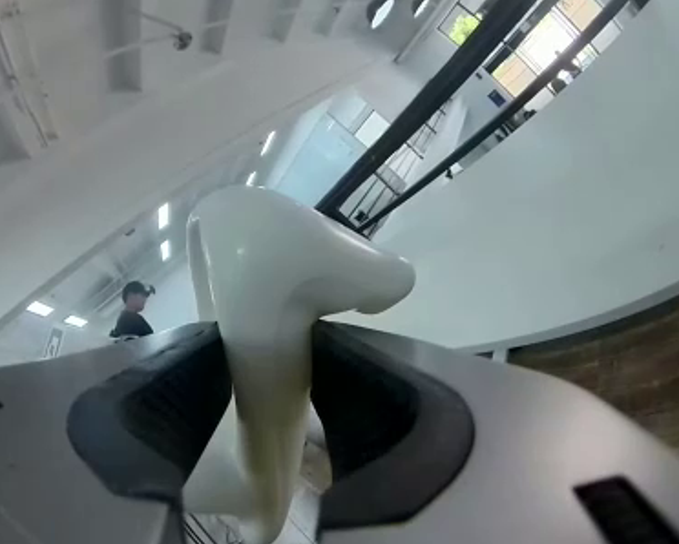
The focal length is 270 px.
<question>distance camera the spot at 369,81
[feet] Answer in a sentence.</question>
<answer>It's about 19.6 ft away.</answer>
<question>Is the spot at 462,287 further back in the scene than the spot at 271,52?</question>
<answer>No</answer>
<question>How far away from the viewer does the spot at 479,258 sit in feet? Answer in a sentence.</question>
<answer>The camera is 1.9 ft from the spot at 479,258.</answer>
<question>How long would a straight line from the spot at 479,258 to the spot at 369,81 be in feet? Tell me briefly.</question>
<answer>approx 23.6 ft</answer>
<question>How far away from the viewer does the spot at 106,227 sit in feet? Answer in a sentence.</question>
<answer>I'd say 7.7 ft.</answer>
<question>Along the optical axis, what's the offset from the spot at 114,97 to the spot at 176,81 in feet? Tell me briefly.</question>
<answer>2.0 ft farther.</answer>
